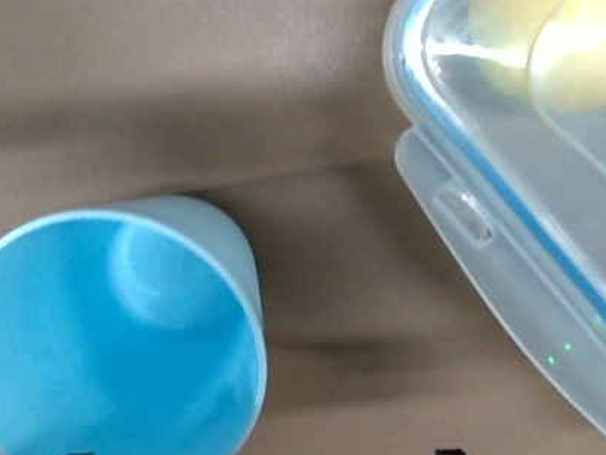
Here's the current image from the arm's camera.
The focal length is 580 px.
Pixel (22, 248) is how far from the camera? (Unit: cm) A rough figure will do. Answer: The depth is 16 centimeters.
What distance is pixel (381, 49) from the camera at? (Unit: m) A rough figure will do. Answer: It's 0.20 meters away.
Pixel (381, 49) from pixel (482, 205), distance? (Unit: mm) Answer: Somewhere around 87 millimeters.
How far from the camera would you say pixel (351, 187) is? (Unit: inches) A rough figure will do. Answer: Estimated at 8 inches.
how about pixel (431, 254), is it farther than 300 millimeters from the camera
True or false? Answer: False.
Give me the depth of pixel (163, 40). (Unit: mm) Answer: I'd say 202 millimeters.
